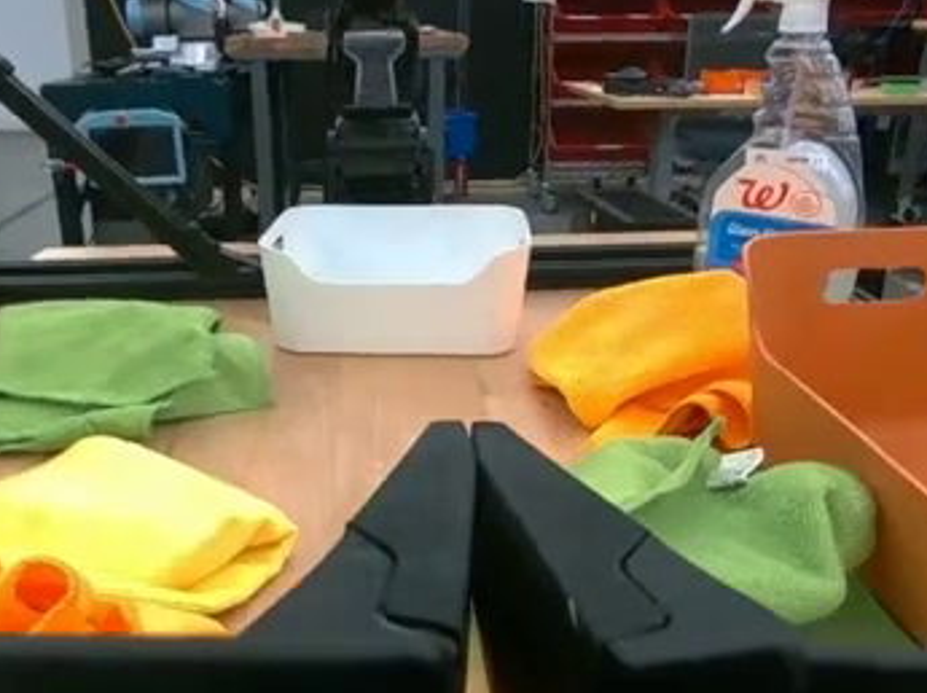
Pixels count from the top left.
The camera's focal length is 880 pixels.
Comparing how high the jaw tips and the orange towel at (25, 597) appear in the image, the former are higher.
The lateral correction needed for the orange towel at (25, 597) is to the left.
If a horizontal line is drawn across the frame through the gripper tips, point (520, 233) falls above it.
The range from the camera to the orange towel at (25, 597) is 24.9 centimetres.
